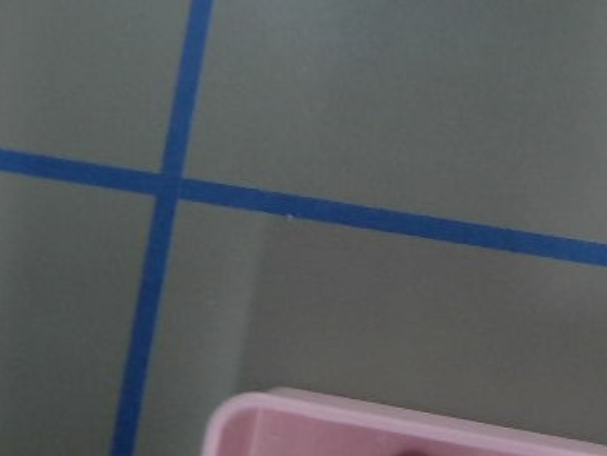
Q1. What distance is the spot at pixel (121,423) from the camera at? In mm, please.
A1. 347 mm

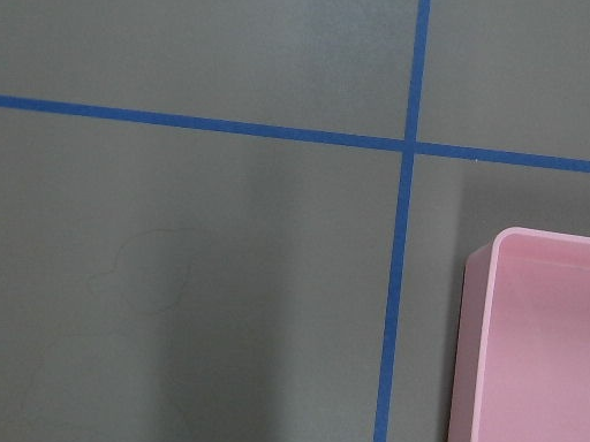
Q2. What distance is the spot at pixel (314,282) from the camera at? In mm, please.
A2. 434 mm

